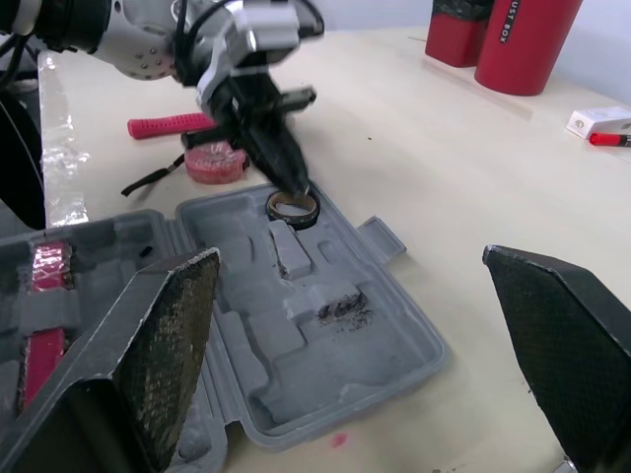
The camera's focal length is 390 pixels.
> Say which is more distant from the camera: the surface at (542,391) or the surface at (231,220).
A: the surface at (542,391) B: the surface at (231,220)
B: the surface at (231,220)
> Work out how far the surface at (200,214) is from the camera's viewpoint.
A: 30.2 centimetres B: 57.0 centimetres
A: 30.2 centimetres
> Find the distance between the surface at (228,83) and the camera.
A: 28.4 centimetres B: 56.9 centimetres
A: 28.4 centimetres
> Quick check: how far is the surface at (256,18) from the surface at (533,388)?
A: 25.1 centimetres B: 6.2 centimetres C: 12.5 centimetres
A: 25.1 centimetres
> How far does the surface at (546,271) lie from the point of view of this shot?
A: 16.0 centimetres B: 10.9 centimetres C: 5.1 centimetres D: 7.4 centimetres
D: 7.4 centimetres
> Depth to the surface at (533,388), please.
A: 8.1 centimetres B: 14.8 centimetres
A: 8.1 centimetres
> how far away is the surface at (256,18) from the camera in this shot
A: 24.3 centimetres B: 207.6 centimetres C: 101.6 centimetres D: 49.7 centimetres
A: 24.3 centimetres
